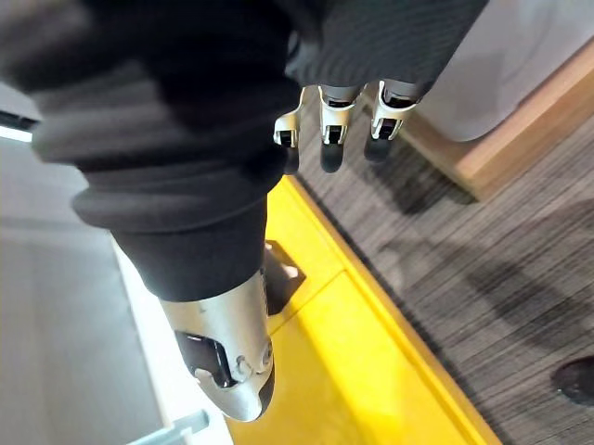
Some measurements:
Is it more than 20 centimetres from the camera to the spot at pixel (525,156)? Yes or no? yes
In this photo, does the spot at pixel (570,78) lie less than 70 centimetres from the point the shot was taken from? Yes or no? yes
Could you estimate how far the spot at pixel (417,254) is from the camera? roughly 60.7 centimetres
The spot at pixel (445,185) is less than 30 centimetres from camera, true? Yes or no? no
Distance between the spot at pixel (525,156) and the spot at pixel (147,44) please roughly 56.5 centimetres
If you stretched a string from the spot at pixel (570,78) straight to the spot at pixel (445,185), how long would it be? roughly 27.0 centimetres
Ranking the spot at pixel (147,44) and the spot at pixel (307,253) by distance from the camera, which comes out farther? the spot at pixel (307,253)
